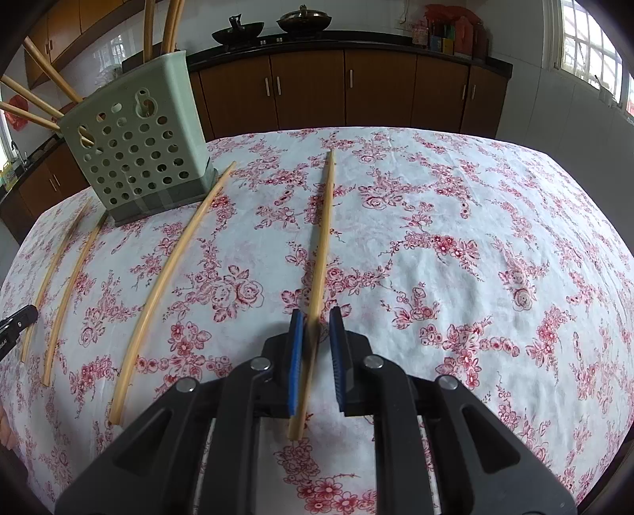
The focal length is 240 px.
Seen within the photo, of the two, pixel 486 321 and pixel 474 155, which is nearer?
pixel 486 321

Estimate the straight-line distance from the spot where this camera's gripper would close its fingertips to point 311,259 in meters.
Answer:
0.048

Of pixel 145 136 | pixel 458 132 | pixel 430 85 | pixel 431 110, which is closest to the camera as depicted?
pixel 145 136

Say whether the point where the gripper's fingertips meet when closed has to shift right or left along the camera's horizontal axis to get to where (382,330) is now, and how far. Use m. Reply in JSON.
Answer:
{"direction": "right", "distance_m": 0.035}

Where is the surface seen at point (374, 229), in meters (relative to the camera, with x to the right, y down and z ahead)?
(0.043, -0.021, 0.176)

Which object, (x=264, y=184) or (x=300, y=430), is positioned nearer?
(x=300, y=430)

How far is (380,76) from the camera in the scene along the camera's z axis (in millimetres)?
1014

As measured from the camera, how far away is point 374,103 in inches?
45.07

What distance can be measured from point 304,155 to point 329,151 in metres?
0.030

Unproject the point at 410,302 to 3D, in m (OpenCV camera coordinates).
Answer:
(0.056, 0.026, 0.135)

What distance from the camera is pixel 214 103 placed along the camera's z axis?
40.68 inches

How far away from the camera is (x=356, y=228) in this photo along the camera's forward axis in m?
0.177

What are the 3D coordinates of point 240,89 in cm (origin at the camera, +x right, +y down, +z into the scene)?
(-39.4, -88.3, 100.6)

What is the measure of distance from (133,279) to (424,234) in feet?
0.759

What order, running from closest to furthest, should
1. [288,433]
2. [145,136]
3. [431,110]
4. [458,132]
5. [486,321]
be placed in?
[288,433], [486,321], [145,136], [431,110], [458,132]

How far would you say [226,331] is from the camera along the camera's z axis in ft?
0.422

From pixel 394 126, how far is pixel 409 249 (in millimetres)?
1418

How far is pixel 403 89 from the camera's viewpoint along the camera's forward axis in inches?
42.25

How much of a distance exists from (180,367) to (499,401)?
0.182 metres

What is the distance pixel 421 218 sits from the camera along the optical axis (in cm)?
18.4

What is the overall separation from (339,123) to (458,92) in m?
0.809

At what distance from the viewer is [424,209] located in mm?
190

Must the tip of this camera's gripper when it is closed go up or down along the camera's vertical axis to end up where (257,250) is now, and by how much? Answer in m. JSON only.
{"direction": "up", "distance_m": 0.042}

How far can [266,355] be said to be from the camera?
0.085 m

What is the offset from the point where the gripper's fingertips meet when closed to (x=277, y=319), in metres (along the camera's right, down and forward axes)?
(-0.023, -0.002, 0.004)

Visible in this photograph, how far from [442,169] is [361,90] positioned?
1.181 meters

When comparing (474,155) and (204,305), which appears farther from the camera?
(474,155)
